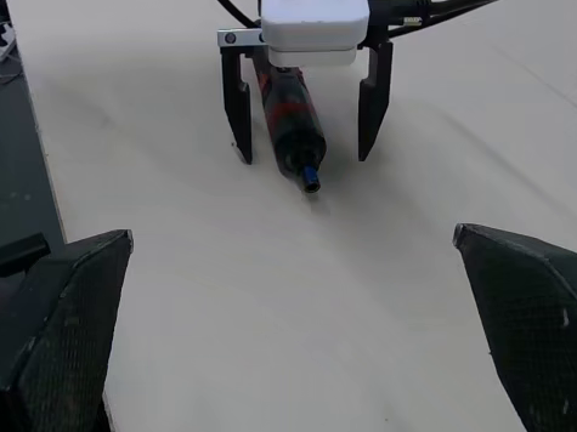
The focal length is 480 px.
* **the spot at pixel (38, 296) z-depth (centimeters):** 6.5
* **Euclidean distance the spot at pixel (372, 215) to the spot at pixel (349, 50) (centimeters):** 11.2
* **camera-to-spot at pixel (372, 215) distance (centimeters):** 29.3
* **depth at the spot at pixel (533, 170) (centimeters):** 33.0
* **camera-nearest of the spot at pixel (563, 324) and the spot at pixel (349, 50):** spot at pixel (563, 324)
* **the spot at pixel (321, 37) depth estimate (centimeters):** 20.2
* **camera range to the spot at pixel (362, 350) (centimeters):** 23.8
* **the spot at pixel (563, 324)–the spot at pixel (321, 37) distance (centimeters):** 16.1
